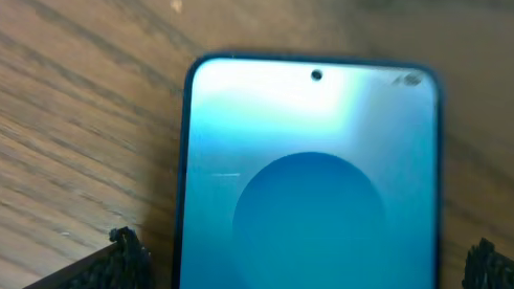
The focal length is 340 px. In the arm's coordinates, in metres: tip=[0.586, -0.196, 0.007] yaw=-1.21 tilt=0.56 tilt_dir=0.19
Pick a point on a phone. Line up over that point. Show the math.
Phone: pixel (309, 218)
Where the gripper would land: (302, 262)
Gap right in the image ≈ 0.001 m
Gap up in the image ≈ 0.012 m
Image right, in the arm's axes = (cos(yaw), sin(yaw)) = (cos(-1.21), sin(-1.21)) = (0.353, -0.936)
Image up, in the arm's axes = (-sin(yaw), cos(yaw)) = (0.936, 0.353)
Move = gap right × image right + gap up × image up = 0.001 × (0.353, -0.936) + 0.012 × (0.936, 0.353) = (0.012, 0.003) m
Target = tip + move = (0.586, -0.196) + (0.012, 0.003) = (0.598, -0.193) m
Distance to move = √(0.012² + 0.003²) = 0.012 m
Lined up to begin with (within 0.02 m)? 0.012 < 0.02, so yes
